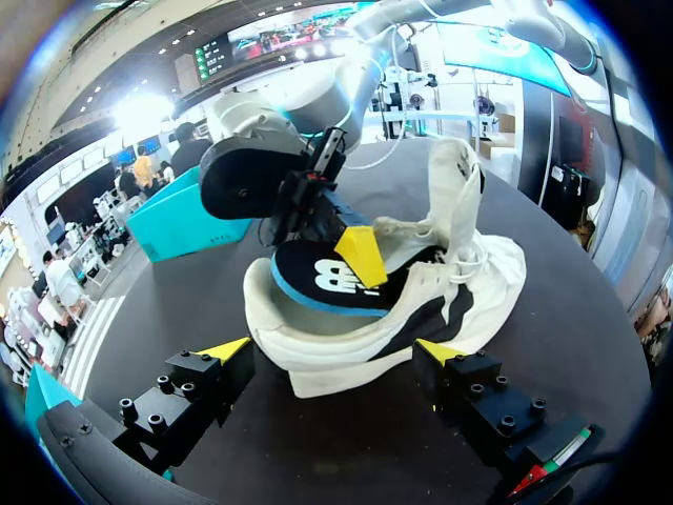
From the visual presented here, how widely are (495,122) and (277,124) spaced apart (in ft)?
9.260

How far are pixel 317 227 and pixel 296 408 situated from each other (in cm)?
16.1

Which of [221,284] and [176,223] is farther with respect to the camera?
[176,223]

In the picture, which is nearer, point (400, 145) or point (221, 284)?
point (221, 284)

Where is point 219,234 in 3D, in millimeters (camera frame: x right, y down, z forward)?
(-228, -48, 400)

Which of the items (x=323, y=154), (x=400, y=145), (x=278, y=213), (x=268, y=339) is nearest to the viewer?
(x=268, y=339)

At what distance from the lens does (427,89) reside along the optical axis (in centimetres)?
364.2

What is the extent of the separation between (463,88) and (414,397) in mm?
4378

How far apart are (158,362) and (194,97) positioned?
785.8cm

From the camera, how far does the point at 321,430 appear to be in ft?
0.482

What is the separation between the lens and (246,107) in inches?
8.38

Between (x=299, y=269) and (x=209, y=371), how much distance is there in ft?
0.245

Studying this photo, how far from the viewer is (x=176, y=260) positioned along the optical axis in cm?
41.7

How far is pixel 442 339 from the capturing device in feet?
0.471

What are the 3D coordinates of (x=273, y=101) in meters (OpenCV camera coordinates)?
(-0.076, -0.199, 0.224)

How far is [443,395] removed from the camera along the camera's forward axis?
65mm

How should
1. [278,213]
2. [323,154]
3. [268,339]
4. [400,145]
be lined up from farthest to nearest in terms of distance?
[400,145] → [278,213] → [323,154] → [268,339]

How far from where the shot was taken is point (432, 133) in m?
4.131

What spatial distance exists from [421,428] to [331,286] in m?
0.143

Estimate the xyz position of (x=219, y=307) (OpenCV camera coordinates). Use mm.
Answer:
(-164, 71, 282)

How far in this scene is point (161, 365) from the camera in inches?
8.26

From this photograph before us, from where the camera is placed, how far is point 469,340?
14.9 cm

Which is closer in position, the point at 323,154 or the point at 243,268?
the point at 323,154
